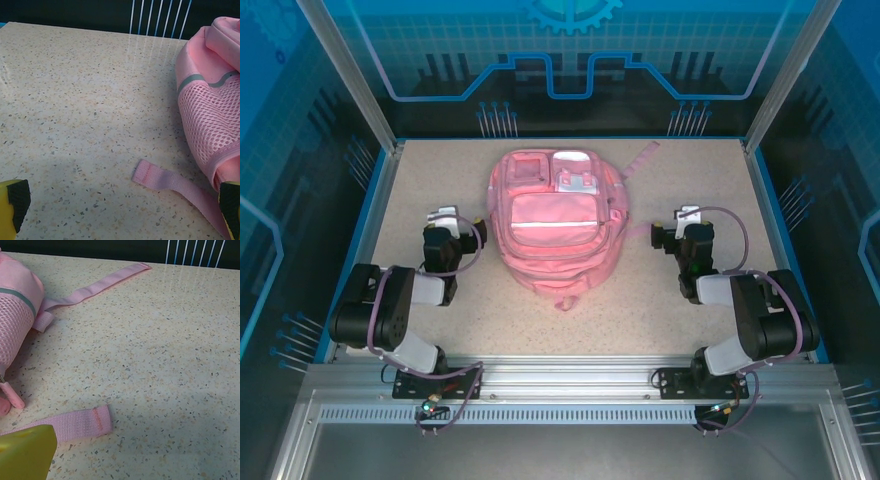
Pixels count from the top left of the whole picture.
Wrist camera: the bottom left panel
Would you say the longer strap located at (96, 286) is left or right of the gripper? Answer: Confirmed: left.
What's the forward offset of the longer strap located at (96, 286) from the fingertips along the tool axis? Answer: The longer strap located at (96, 286): 27.3 cm.
